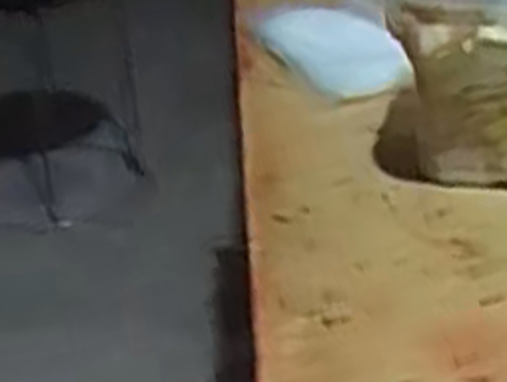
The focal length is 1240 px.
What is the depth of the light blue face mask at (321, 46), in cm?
95.5
